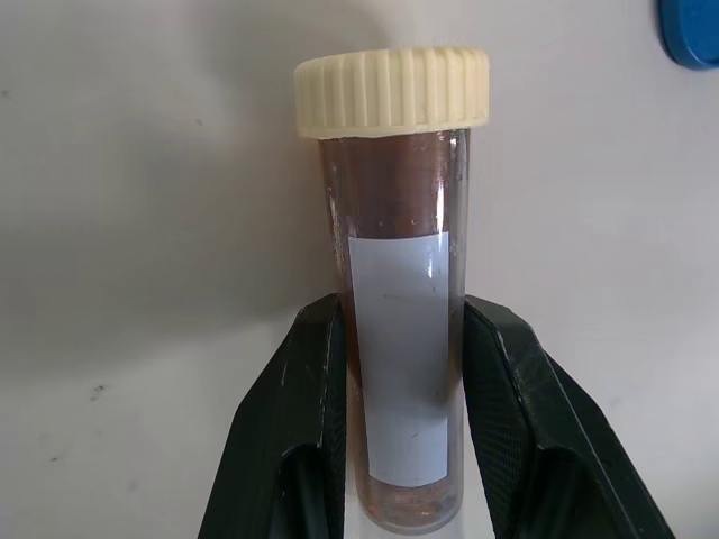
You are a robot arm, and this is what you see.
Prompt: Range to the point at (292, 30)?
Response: about 87 mm

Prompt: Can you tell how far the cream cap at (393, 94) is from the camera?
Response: about 67 mm

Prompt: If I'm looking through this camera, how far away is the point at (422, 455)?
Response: about 91 mm

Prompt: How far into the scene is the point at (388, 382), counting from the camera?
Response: about 85 mm

